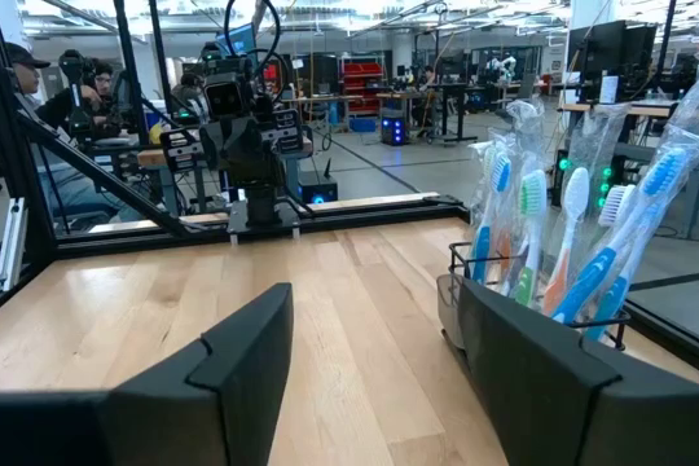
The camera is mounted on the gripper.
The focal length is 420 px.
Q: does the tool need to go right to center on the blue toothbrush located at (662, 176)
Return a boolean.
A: true
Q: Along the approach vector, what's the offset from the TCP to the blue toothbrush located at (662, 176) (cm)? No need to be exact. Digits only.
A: 14
